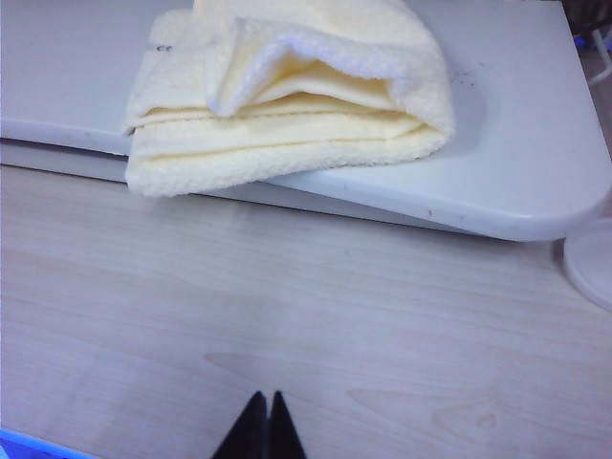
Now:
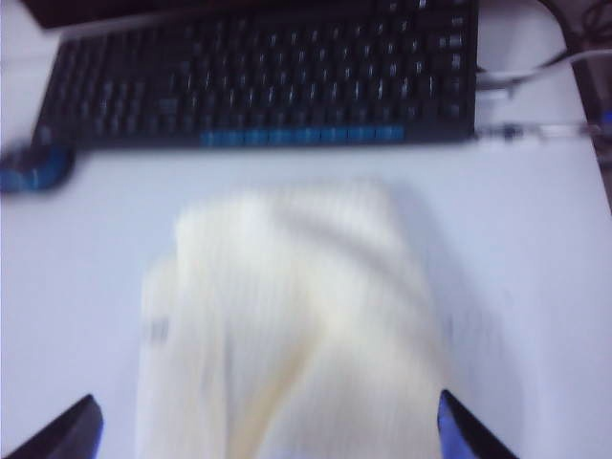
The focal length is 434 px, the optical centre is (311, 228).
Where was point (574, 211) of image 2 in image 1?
[542, 32]
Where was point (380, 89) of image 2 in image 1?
out of view
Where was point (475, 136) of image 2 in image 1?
out of view
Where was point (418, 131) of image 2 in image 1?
out of view
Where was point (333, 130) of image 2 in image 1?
out of view
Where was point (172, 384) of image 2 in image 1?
[172, 69]
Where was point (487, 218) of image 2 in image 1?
[471, 30]
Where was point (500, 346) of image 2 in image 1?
[471, 89]
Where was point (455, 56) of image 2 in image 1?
out of view
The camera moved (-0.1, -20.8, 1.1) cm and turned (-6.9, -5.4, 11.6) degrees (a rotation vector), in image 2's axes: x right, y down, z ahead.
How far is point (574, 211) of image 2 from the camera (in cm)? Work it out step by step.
In image 1: (542, 32)
Lens distortion: small
Corrected for the turn = (542, 32) rotated by (6.9, 5.4, -11.6) degrees = (560, -102)
Parallax in y = -102 - 211 = -313 px
Pixels from centre = -102 - 228 = -330 px
Depth = (focal length * move down - pixels from centre * move ahead) / parallax = (434 * (-20.8) - (-330) * 1.1) / (-313) = (-9027.2 - (-363)) / (-313) = -8664.2 / (-313) = 27.7 cm
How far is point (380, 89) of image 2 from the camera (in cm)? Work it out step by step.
In image 1: out of view, so can't triangulate
Depth by eye ≈ 35.0 cm
